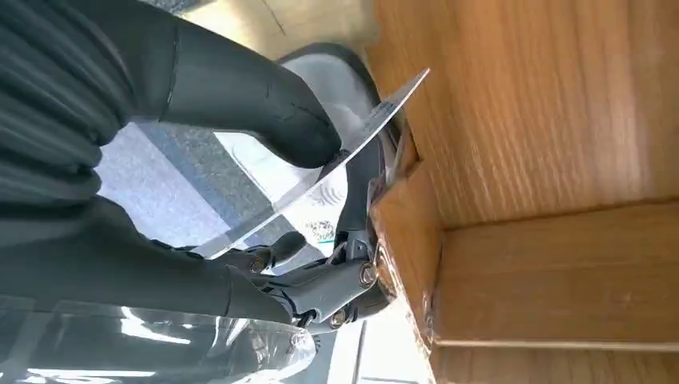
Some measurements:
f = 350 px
From where the picture was taken, the spot at (197, 238) is about 1.8 m away.
As far as I can tell, the spot at (166, 235) is 1.8 m from the camera.
